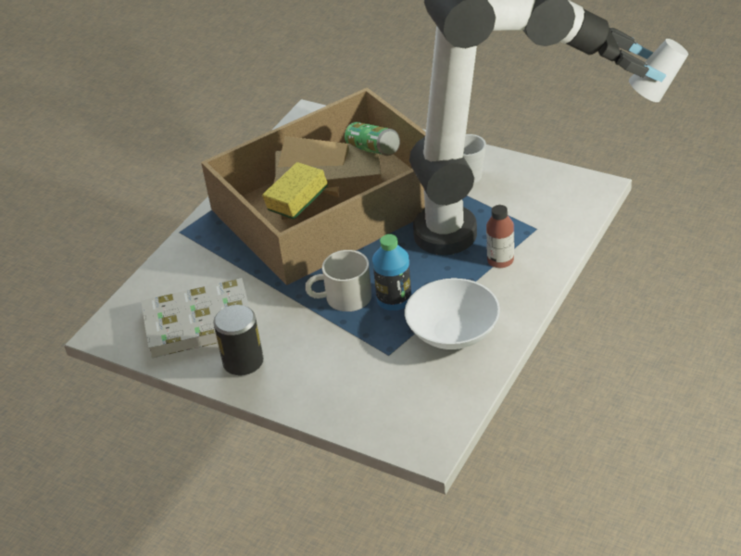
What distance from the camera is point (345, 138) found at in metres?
2.61

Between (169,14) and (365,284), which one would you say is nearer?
(365,284)

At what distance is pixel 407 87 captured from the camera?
4.50 m

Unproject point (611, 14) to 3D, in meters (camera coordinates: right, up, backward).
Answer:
(0.892, 0.974, -4.746)

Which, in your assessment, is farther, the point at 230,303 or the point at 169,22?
the point at 169,22

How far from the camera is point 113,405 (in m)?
3.47

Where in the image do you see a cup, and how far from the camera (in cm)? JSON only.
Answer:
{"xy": [664, 64], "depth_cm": 236.7}

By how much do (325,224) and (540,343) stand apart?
126.3 centimetres

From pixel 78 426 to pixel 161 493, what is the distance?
0.35m

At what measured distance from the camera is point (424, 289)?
2.33 m

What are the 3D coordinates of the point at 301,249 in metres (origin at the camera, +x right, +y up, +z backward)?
(-0.129, 0.053, -2.409)

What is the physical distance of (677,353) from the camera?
3.44 meters

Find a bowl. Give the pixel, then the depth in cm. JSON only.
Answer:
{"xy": [452, 313], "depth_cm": 233.4}

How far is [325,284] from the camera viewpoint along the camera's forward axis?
2.36 metres

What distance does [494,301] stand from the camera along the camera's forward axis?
90.13 inches

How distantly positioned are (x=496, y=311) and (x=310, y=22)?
2839 millimetres

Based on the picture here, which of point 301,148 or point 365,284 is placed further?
point 301,148

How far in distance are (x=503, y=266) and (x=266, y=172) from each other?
55.6 centimetres

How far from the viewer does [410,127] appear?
259.2 cm
